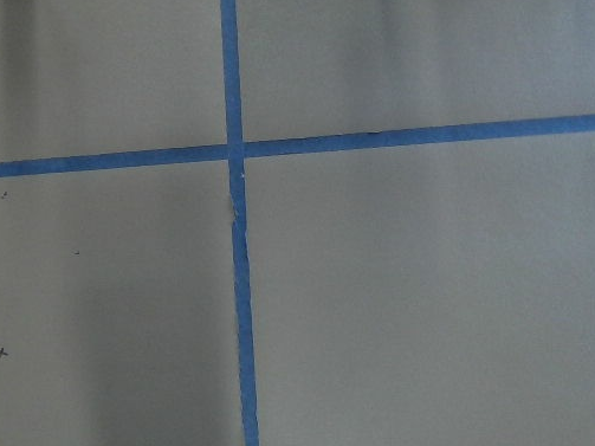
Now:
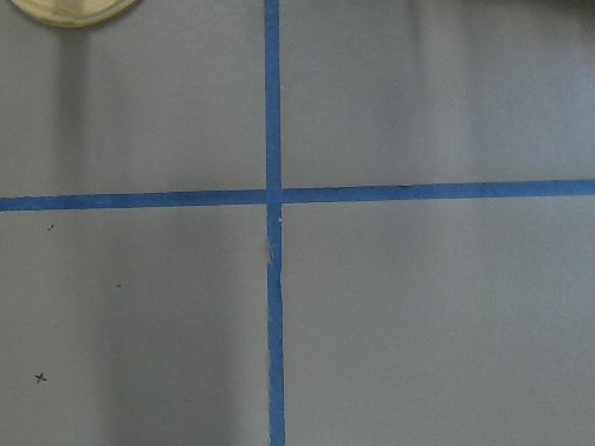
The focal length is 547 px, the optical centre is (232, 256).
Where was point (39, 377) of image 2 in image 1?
[0, 352]
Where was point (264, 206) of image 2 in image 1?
[225, 162]
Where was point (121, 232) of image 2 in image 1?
[77, 197]
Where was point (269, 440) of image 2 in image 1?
[240, 406]
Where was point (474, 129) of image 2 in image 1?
[444, 69]
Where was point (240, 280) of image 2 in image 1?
[204, 241]
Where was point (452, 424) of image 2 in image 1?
[430, 380]
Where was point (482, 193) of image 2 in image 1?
[454, 137]
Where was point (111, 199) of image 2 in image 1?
[65, 162]
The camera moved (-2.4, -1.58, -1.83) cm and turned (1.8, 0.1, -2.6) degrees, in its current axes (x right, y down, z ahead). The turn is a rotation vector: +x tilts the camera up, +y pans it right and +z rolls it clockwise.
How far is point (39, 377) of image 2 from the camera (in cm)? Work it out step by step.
Same point in image 1: (0, 352)
Lens distortion: small
Corrected for the turn = (0, 352) rotated by (-1.8, -0.1, 2.6) degrees = (-7, 359)
Disparity in x = -7 - 39 = -46 px
Pixels from centre = -7 - 232 = -239 px
Depth = (focal length × move right - pixels from centre × move ahead) / disparity = (547 × (-2.4) - (-239) × (-1.83)) / (-46) = (-1312.8 - 437.37) / (-46) = -1750.17 / (-46) = 38.0 cm
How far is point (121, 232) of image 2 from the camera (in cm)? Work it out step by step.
Same point in image 1: (77, 197)
Lens distortion: small
Corrected for the turn = (77, 197) rotated by (-1.8, -0.1, 2.6) degrees = (79, 207)
Disparity in x = 79 - 121 = -42 px
Pixels from centre = 79 - 232 = -153 px
Depth = (focal length × move right - pixels from centre × move ahead) / disparity = (547 × (-2.4) - (-153) × (-1.83)) / (-42) = (-1312.8 - 279.99) / (-42) = -1592.79 / (-42) = 37.9 cm
